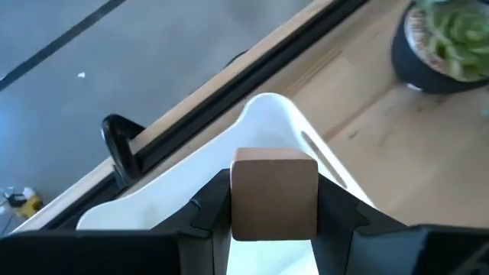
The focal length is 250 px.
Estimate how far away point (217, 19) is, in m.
1.414
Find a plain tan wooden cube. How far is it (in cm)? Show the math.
Pixel: (273, 172)
Endpoints: (231, 194), (317, 194)
Size in pixels = 317 − 231 = 86 px
Real size ≈ 2.9 cm
Depth = focal length × real size / size in pixels = 250 × 2.9 / 86 = 8.4 cm
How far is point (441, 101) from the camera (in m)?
0.254
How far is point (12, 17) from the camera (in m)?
1.587
